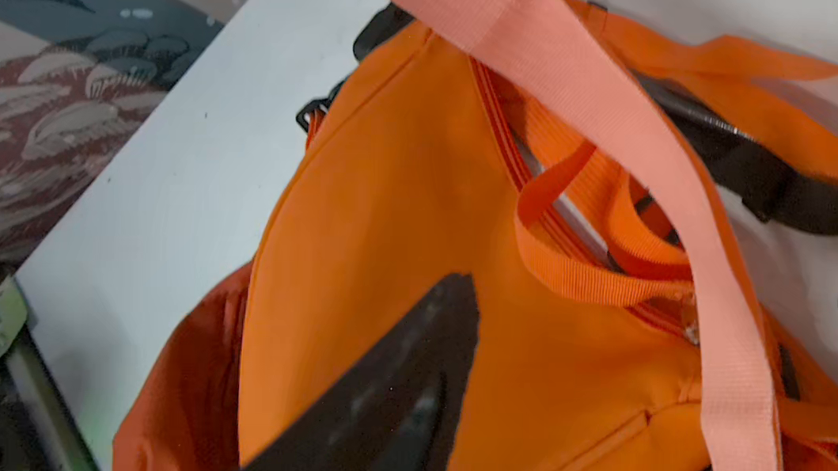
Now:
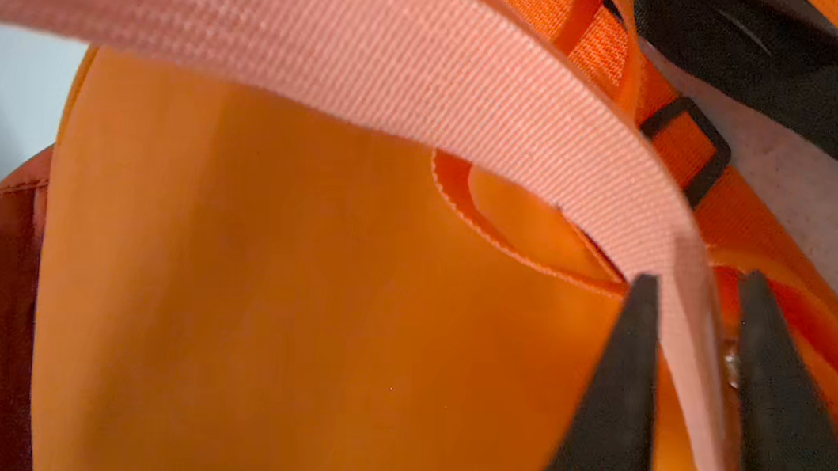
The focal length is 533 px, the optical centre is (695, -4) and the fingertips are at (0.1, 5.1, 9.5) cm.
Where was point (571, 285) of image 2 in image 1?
[594, 303]
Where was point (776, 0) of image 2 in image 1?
[703, 120]
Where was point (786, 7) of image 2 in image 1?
[708, 123]
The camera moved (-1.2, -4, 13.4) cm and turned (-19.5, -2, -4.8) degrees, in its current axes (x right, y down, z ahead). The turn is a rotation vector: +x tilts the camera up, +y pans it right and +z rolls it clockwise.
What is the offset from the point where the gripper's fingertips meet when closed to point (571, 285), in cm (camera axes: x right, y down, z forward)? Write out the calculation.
Same point in image 1: (594, 303)
Lens distortion: small
Corrected for the turn = (594, 303) rotated by (19.5, 2, 4.8) degrees = (609, 86)
Shift in y = 86 − 285 = -199 px
Pixels from centre = 86 − (-4) = 90 px
Depth = (focal length × move down − pixels from centre × move ahead) / shift = (533 × (-4) − 90 × 13.4) / (-199) = (-2132 − 1206) / (-199) = -3338 / (-199) = 16.8 cm
Right of the camera ≈ -3.9 cm
Down from the camera ≈ 8.5 cm
From the fingertips = (right, down, depth) − fingertips = (-3.9, 8.5, 16.8) − (0.1, 5.1, 9.5) = (-4.0, 3.4, 7.3) cm
Would the fingertips close on that exact spot? no
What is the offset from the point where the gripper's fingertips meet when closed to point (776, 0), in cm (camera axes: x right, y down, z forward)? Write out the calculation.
Same point in image 1: (703, 120)
Lens distortion: small, but non-square pixels can throw off triangulation
Depth by eye ≈ 18.2 cm
Right of the camera = (x − centre x) × depth / focal length = (776 − 695) × 18.2 / 533 = 2.8 cm
Down from the camera = (y − centre y) × depth / focal length = (0 − (-4)) × 18.2 / 533 = 0.1 cm
From the fingertips = (right, down, depth) − fingertips = (2.8, 0.1, 18.2) − (0.1, 5.1, 9.5) = (2.7, -5.0, 8.7) cm
Would the fingertips close on that exact spot? no
